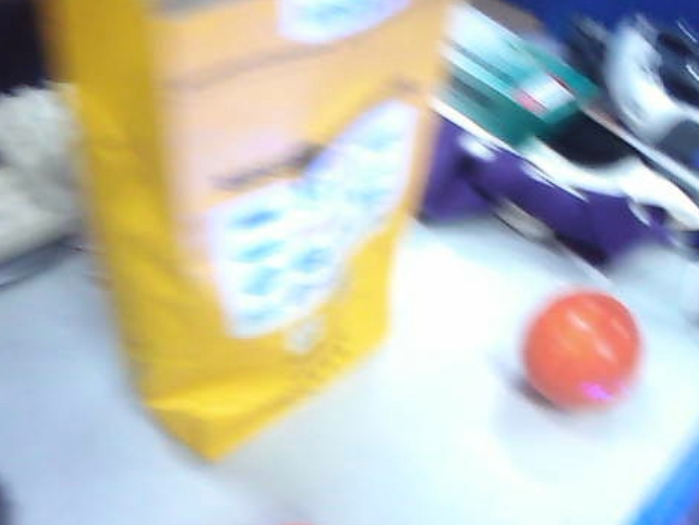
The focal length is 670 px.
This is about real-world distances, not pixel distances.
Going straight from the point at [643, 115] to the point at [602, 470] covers 32.9 cm.
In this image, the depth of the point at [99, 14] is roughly 24.1 cm.
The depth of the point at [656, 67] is 60.3 cm.
